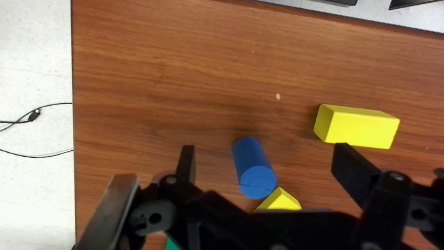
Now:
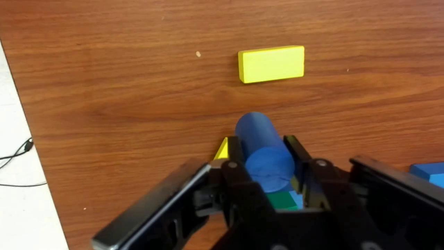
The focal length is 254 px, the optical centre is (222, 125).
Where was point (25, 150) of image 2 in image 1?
[29, 119]
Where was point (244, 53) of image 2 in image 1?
[335, 112]
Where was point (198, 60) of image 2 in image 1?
[276, 103]
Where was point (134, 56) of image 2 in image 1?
[210, 82]
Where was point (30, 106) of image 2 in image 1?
[82, 108]
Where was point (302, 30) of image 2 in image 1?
[394, 97]
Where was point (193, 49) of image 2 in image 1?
[275, 90]
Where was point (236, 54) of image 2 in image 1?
[317, 106]
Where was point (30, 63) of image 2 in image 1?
[96, 64]
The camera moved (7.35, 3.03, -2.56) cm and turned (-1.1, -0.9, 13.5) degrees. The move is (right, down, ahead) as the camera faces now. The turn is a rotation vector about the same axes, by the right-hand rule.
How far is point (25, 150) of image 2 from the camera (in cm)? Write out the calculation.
Same point in image 1: (29, 119)
Lens distortion: small
With the camera's turn undone = (29, 119) rotated by (1.1, 0.9, -13.5) degrees = (39, 158)
Disparity in x = 39 - 25 = 14 px
Pixels from centre = 39 - 222 = -183 px
Depth = (focal length × move right - pixels from centre × move ahead) / disparity = (254 × 7.35 - (-183) × (-2.56)) / 14 = (1866.9 - 468.48) / 14 = 1398.42 / 14 = 99.9 cm
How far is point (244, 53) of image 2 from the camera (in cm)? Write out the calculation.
Same point in image 1: (335, 112)
Lens distortion: small
With the camera's turn undone = (335, 112) rotated by (1.1, 0.9, -13.5) degrees = (333, 80)
Disparity in x = 333 - 244 = 89 px
Pixels from centre = 333 - 222 = 111 px
Depth = (focal length × move right - pixels from centre × move ahead) / disparity = (254 × 7.35 - 111 × (-2.56)) / 89 = (1866.9 - (-284.16)) / 89 = 2151.06 / 89 = 24.2 cm
